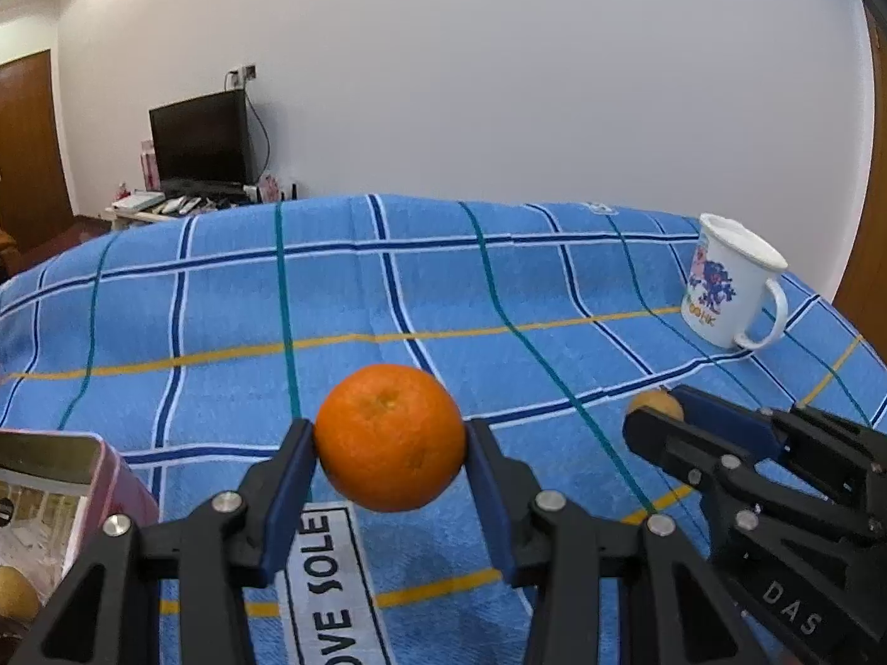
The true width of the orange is 0.044 m.
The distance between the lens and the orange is 0.100 m.
